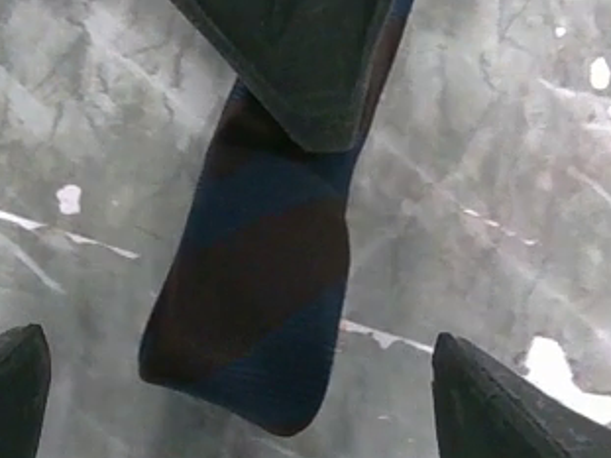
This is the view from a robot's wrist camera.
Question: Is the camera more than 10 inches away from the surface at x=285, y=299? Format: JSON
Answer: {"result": false}

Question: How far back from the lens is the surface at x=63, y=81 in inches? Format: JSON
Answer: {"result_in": 8.3}

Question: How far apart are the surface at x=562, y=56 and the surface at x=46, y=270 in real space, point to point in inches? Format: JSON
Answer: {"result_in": 5.7}

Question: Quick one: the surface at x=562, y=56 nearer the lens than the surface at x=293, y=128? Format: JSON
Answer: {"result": false}

